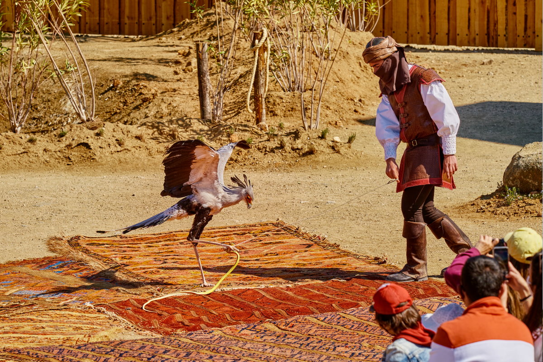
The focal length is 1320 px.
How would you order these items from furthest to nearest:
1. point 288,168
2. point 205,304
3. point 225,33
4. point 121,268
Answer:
point 225,33 → point 288,168 → point 121,268 → point 205,304

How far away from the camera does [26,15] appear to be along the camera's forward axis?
21.8 metres

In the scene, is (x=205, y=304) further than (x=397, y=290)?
Yes

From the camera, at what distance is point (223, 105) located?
83.6 feet

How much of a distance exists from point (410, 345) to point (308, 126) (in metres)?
19.0

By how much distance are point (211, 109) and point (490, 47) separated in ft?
41.8

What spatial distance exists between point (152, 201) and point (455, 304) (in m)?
11.6

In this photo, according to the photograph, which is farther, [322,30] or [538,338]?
[322,30]

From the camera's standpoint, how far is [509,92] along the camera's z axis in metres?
27.7

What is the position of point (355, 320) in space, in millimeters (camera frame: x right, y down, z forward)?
(529, 872, 8242)

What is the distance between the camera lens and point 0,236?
1387cm

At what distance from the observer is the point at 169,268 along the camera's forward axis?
461 inches

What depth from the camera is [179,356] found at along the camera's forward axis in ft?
23.2

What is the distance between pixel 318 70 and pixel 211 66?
5.12 m

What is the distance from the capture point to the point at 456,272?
16.6 ft

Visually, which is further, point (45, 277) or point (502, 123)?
point (502, 123)

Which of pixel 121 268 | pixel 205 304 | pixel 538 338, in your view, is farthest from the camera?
pixel 121 268

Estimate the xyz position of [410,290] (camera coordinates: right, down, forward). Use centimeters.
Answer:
(101, 80, 957)

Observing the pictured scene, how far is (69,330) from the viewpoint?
325 inches

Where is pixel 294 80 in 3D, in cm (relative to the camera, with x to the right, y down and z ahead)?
(45, -198, 2595)

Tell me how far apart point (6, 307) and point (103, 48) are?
872 inches

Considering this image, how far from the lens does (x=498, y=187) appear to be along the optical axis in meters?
16.0

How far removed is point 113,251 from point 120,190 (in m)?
5.40
